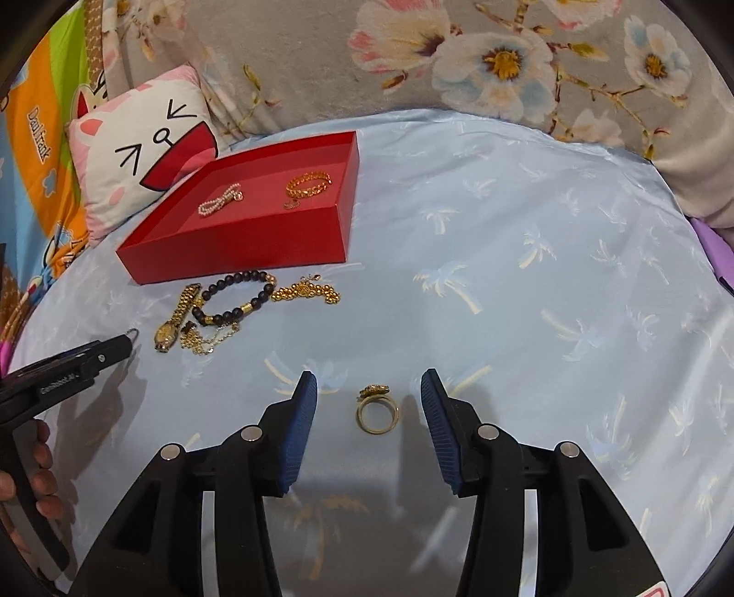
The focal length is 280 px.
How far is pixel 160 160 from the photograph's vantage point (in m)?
0.389

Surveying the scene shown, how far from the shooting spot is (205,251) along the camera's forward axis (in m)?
0.206

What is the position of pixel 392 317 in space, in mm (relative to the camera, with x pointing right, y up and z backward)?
(15, -5, -178)

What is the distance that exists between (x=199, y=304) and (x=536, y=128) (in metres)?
0.587

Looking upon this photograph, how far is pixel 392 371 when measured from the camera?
0.501 ft

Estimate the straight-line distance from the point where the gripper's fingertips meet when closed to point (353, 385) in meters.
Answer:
0.022

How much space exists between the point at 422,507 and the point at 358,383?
7.4cm

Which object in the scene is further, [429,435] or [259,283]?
[259,283]

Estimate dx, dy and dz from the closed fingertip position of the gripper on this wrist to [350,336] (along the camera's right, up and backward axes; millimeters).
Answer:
(-12, 20, -43)

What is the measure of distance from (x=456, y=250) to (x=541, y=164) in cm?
24.4

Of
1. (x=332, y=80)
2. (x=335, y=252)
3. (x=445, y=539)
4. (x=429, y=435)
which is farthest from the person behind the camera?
(x=332, y=80)

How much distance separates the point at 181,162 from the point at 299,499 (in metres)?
0.603

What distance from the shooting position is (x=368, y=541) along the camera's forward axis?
3.67 inches

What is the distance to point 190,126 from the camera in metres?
0.410

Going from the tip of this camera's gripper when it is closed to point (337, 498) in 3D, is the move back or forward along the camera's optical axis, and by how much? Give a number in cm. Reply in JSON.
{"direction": "back", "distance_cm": 2.1}

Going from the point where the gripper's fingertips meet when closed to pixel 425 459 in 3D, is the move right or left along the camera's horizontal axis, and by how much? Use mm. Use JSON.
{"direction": "right", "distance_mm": 25}

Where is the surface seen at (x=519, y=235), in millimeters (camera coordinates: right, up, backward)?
(135, 66, -223)

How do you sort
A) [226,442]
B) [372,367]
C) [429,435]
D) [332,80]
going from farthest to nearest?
[332,80] → [372,367] → [429,435] → [226,442]

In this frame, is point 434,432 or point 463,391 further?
point 463,391

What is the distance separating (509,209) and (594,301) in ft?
0.426

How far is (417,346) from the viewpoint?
16.2 cm

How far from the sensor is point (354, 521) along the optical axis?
100mm

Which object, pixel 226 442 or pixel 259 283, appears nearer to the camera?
pixel 226 442

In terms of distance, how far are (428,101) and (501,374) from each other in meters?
0.494

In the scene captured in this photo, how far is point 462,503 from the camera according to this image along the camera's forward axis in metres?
0.100

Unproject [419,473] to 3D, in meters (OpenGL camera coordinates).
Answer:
(0.023, -0.075, -0.113)

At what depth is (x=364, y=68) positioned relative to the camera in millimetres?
374
